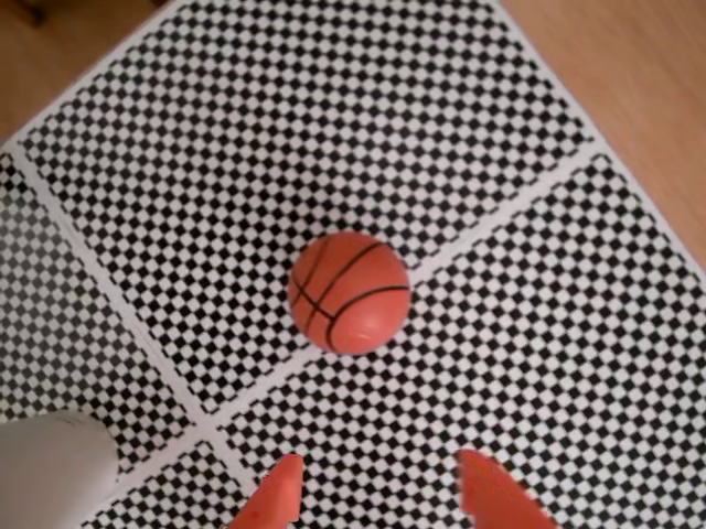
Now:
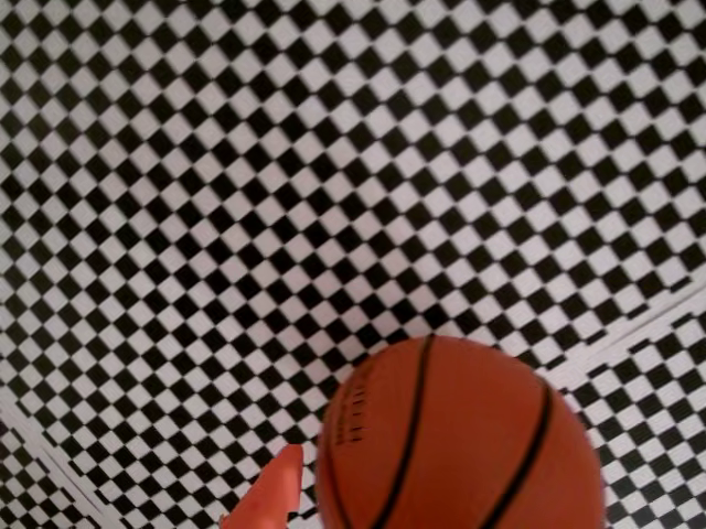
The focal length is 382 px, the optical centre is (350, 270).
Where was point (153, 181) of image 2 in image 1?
[203, 154]
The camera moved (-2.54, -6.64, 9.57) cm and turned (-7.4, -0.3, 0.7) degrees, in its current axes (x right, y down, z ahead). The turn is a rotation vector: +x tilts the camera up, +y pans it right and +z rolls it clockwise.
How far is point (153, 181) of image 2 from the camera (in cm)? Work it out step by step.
In image 1: (203, 154)
Lens distortion: small
Corrected for the turn = (203, 154) rotated by (7.4, 0.3, -0.7) degrees = (196, 100)
Parallax in y = 100 - 181 = -81 px
Pixels from centre = 100 - 270 = -170 px
Depth = (focal length * move down - pixels from centre * move ahead) / parallax = (382 * (-6.64) - (-170) * 9.57) / (-81) = (-2536.48 - (-1626.9)) / (-81) = -909.58 / (-81) = 11.2 cm
